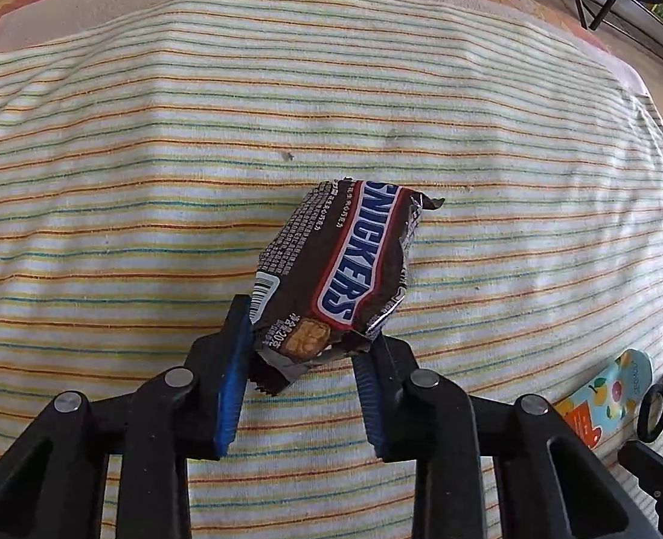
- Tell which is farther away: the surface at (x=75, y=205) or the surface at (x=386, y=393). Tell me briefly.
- The surface at (x=75, y=205) is the more distant one.
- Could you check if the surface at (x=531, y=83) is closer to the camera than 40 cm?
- yes
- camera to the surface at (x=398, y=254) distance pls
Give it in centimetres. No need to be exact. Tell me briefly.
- It's roughly 10 cm from the lens.
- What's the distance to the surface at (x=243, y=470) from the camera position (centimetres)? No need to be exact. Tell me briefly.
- It's 11 cm away.
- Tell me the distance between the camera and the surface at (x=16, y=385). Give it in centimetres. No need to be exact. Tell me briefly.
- Close to 10 cm.
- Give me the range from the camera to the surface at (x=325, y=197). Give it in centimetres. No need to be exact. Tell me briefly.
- Looks like 12 cm.
